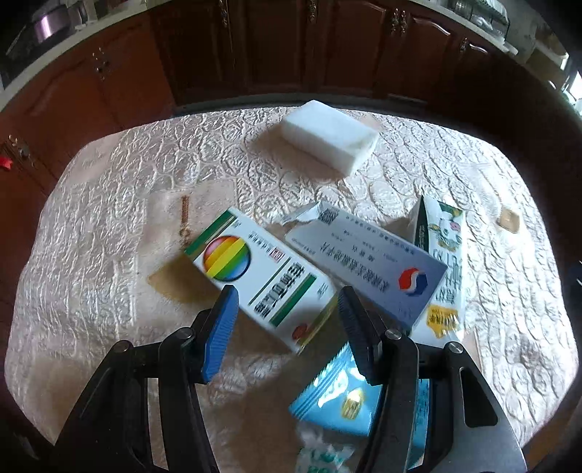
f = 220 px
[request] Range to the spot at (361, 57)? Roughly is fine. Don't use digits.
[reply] eighty-two centimetres
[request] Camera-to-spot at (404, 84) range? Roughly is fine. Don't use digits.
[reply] ninety-three centimetres
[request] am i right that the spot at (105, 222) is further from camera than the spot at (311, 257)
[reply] yes
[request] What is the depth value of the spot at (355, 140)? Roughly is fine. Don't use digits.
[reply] nineteen centimetres
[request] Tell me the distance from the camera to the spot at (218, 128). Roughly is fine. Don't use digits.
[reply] twenty-four centimetres
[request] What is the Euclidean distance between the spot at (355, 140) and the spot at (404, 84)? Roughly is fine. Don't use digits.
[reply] one hundred twenty-four centimetres
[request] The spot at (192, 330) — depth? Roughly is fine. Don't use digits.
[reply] eight centimetres
